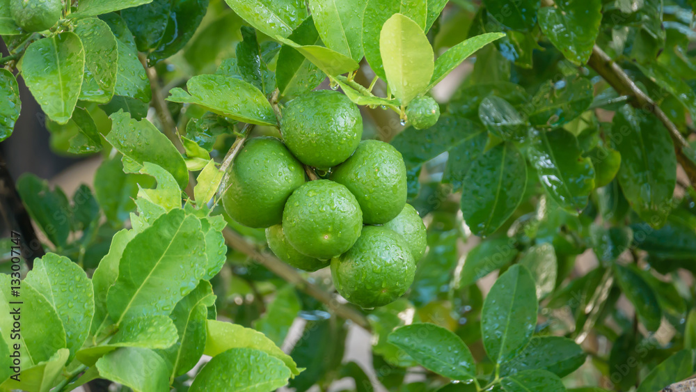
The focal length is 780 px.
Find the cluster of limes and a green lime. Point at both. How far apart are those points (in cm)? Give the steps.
Cluster of limes: at (331, 202), depth ≈ 36.2 cm
Green lime: at (262, 182), depth ≈ 37.1 cm
Gap in the image plane ≈ 3.5 cm
Depth gap = 37.1 - 36.2 = 0.9 cm
Distance = √(gap in the image plane² + depth gap²) = √(3.5² + 0.9²) = 3.6 cm
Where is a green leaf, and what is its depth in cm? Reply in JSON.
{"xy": [645, 163], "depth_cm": 56.6}
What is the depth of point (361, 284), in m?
0.37
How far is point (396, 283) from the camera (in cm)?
37.6
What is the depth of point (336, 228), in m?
0.36
